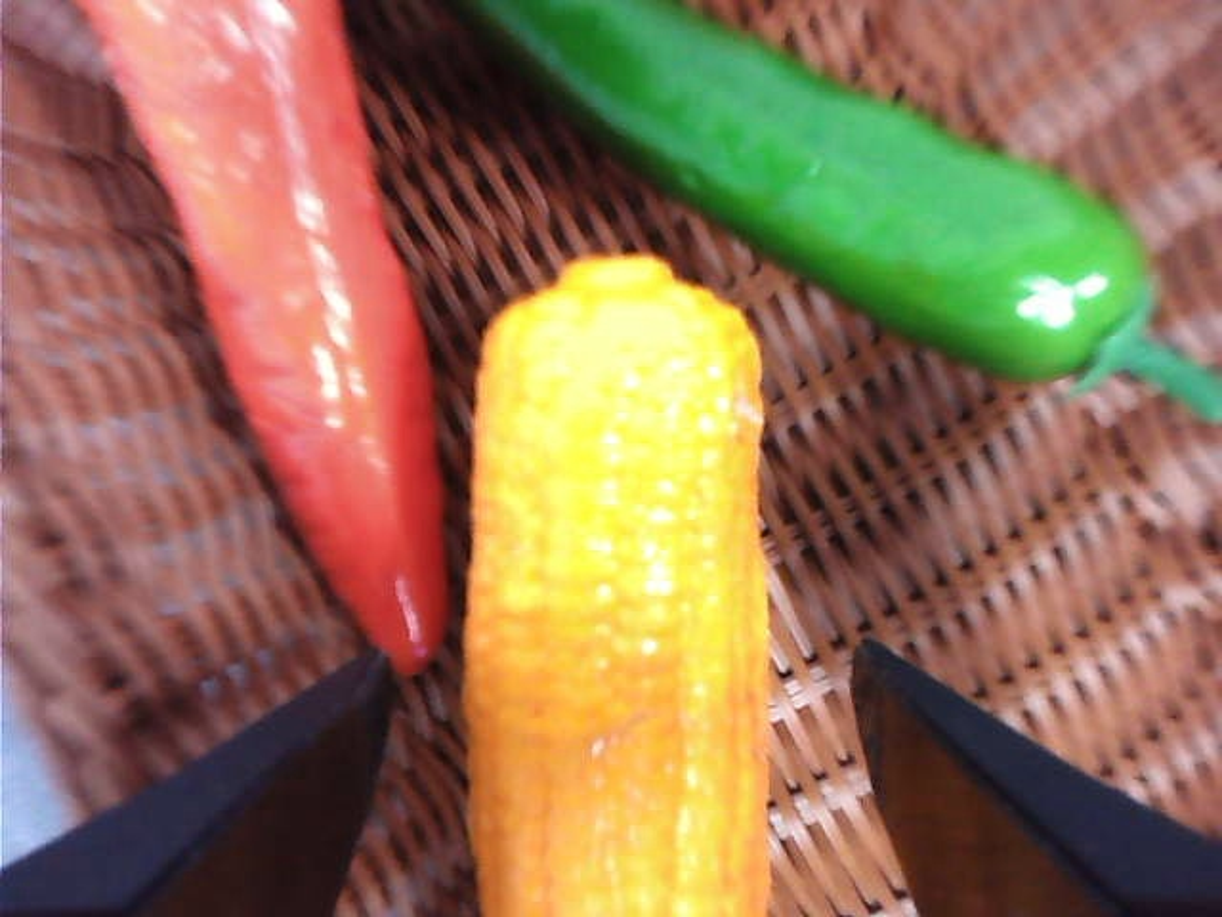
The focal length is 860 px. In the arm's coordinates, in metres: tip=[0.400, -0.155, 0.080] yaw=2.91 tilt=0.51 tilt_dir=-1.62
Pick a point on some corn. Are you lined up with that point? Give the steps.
Corn: at (615, 595)
Going straight down, the gripper lands at: (632, 667)
Offset right in the picture: about -0.001 m
Offset up in the picture: about 0.010 m
Picture right, in the arm's axes = (cos(yaw), sin(yaw)) = (cos(2.91), sin(2.91)) = (-0.973, 0.230)
Picture up, in the arm's axes = (-sin(yaw), cos(yaw)) = (-0.230, -0.973)
Move = offset right * picture right + offset up * picture up = -0.001 * (-0.973, 0.230) + 0.010 * (-0.230, -0.973) = (-0.001, -0.010) m
New position = tip + move = (0.400, -0.155) + (-0.001, -0.010) = (0.399, -0.165) m
Distance to move = sqrt((-0.001)^2 + (-0.010)^2) = 0.010 m
Lined up (within 0.02 m)? 0.010 < 0.02, so yes
